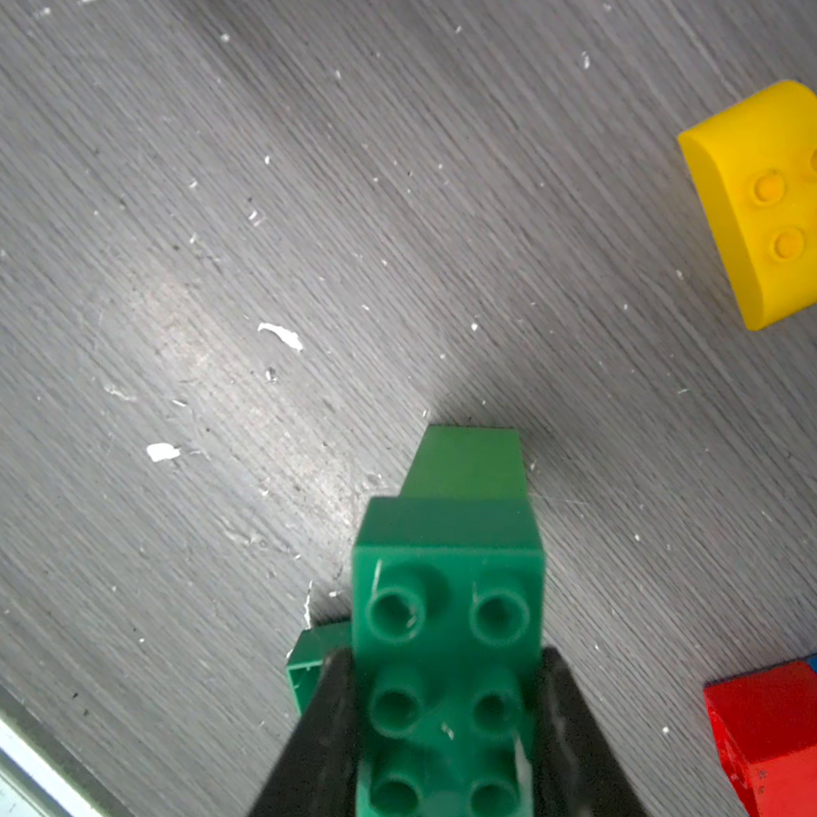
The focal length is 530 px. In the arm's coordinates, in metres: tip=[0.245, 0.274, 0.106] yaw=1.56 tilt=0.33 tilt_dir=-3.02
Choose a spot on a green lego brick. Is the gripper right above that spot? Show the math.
Green lego brick: at (302, 665)
Going straight down, the gripper lands at: (458, 674)
Offset right in the picture ≈ -0.054 m
Offset up in the picture ≈ -0.050 m
Picture right, in the arm's axes = (cos(yaw), sin(yaw)) = (cos(1.56), sin(1.56)) = (0.011, 1.000)
Picture up, in the arm's axes = (-sin(yaw), cos(yaw)) = (-1.000, 0.011)
Move = offset right × picture right + offset up × picture up = -0.054 × (0.011, 1.000) + (-0.050) × (-1.000, 0.011) = (0.049, -0.055) m
Goal = tip + move = (0.245, 0.274) + (0.049, -0.055) = (0.294, 0.219) m
Distance to move = √(0.049² + (-0.055)²) = 0.074 m
Lined up (within 0.02 m)? 0.074 ≥ 0.02, so no
